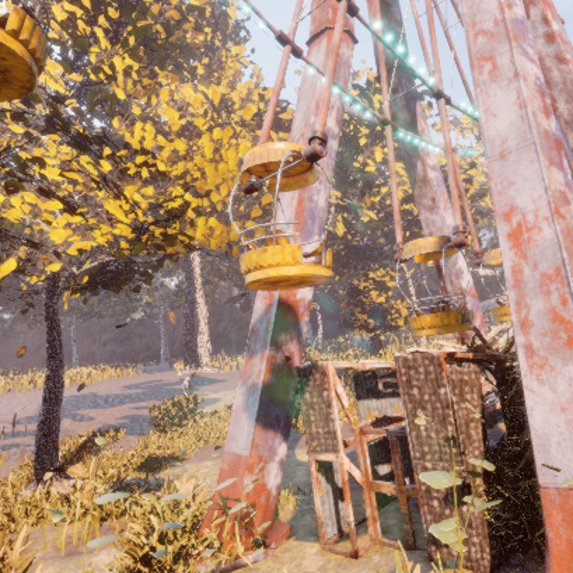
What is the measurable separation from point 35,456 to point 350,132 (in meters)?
34.0

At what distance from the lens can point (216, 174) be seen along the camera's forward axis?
18133 millimetres

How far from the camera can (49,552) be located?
12.8 metres

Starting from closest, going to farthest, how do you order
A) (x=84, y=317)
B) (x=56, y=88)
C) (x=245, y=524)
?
(x=245, y=524), (x=56, y=88), (x=84, y=317)

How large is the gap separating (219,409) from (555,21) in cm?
2369

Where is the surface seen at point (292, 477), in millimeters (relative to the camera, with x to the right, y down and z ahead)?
(307, 6212, 15491)

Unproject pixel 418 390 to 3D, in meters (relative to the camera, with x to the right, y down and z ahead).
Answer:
(2.56, 1.96, 8.52)

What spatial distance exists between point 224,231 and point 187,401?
537 inches

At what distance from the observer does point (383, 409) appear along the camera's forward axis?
1303 cm

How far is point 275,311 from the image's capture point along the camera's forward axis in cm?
1264

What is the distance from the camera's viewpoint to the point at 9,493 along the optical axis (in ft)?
51.6

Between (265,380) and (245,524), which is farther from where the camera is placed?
(265,380)

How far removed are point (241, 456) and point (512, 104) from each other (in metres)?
10.4

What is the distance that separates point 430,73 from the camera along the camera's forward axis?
55.6ft

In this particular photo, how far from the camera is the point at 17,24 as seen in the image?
555cm

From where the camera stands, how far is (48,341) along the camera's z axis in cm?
1796

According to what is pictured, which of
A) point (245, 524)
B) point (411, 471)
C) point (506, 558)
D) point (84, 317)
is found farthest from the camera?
point (84, 317)

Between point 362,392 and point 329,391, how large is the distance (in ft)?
8.50

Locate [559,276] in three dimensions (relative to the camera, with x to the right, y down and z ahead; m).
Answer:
(4.53, -0.16, 6.91)

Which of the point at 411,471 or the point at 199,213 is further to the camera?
the point at 199,213

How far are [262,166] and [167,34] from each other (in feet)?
44.3

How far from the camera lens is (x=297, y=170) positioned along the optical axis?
9362 mm

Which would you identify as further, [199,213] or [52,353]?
[52,353]
